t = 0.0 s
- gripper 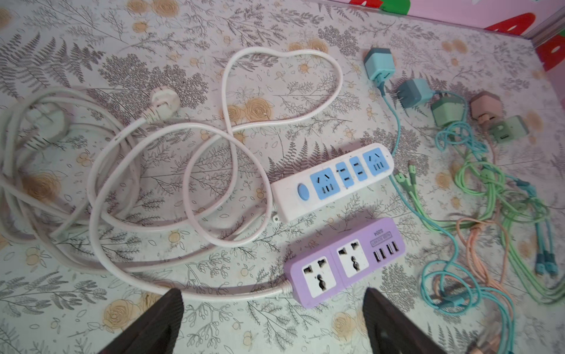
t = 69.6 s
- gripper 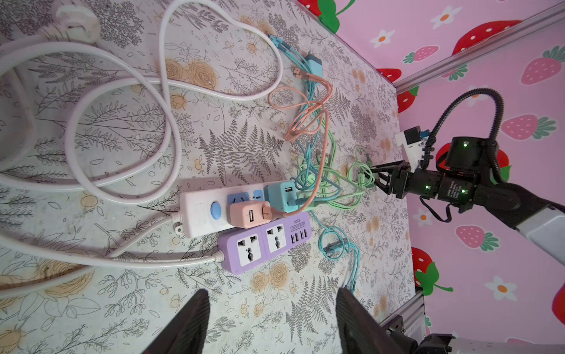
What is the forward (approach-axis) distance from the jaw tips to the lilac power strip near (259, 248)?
The lilac power strip near (259, 248) is 15.5cm ahead.
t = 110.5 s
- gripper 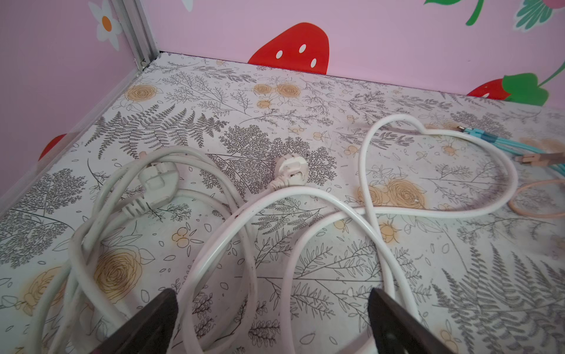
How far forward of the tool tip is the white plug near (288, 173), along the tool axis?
Approximately 10.3cm.
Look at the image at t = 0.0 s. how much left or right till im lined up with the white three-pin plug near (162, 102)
Should be 13.4cm to the left.
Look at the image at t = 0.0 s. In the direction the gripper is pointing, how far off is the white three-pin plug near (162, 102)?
About 20.1cm, forward only.
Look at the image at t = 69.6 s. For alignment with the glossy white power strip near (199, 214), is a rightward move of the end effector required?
No.
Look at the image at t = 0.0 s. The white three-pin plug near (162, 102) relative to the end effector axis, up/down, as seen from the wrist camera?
About 6.4cm up.
